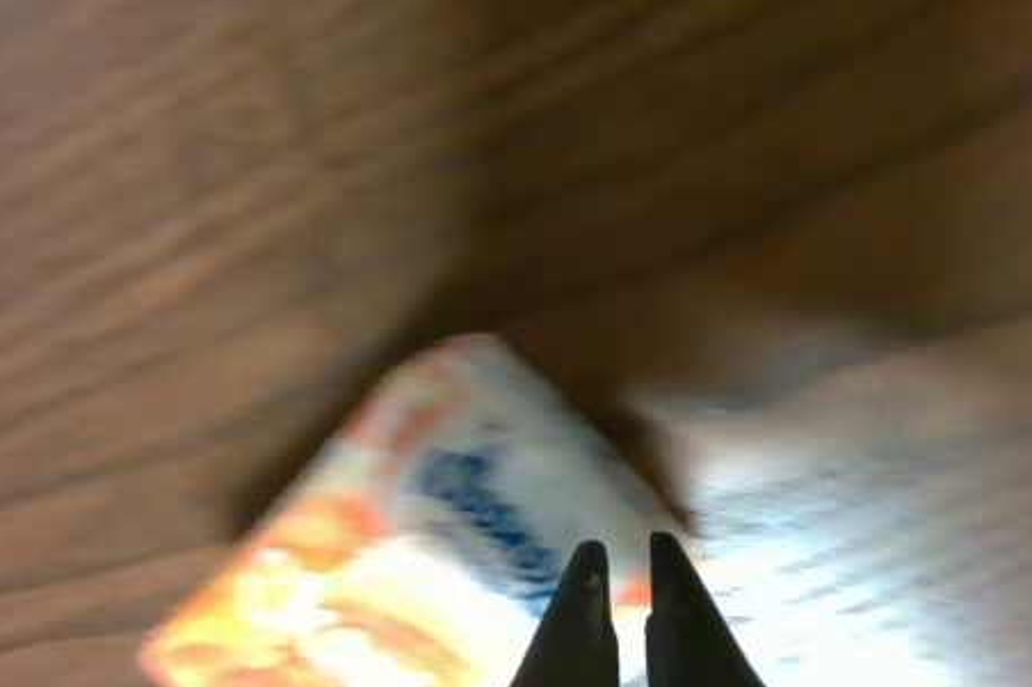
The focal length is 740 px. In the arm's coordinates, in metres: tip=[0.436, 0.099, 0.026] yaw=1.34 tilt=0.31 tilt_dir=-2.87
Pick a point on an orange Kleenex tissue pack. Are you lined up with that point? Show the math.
Orange Kleenex tissue pack: pixel (345, 644)
Where the gripper would land: (632, 529)
Offset right in the picture ≈ -0.040 m
Offset up in the picture ≈ -0.014 m
Picture right, in the arm's axes = (cos(yaw), sin(yaw)) = (cos(1.34), sin(1.34)) = (0.229, 0.973)
Picture up, in the arm's axes = (-sin(yaw), cos(yaw)) = (-0.973, 0.229)
Move = offset right × picture right + offset up × picture up = -0.040 × (0.229, 0.973) + (-0.014) × (-0.973, 0.229) = (0.004, -0.042) m
New position = tip + move = (0.436, 0.099) + (0.004, -0.042) = (0.440, 0.057) m
Length of the move = √(0.004² + (-0.042)²) = 0.042 m
Lined up (within 0.02 m)? 0.042 ≥ 0.02, so no
